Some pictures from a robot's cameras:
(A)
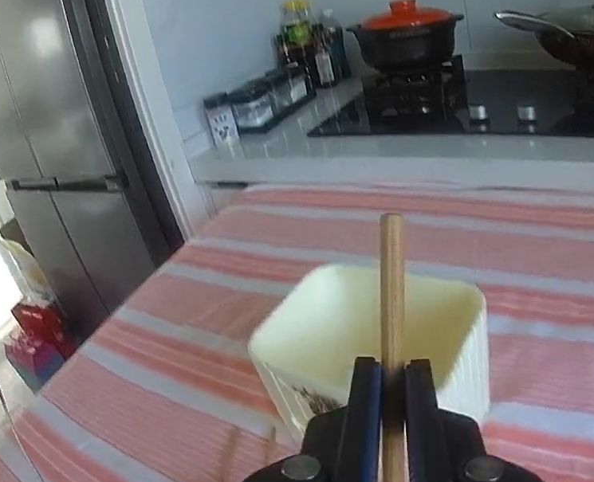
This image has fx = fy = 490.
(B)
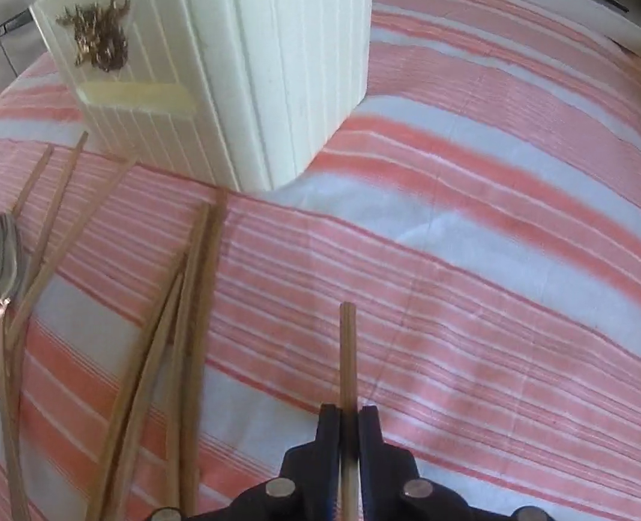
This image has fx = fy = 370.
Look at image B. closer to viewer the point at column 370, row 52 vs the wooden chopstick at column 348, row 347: the wooden chopstick at column 348, row 347
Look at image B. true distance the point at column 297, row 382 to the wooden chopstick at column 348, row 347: 0.9 inches
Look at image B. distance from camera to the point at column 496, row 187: 7.0 inches
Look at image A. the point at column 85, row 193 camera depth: 47.6 inches
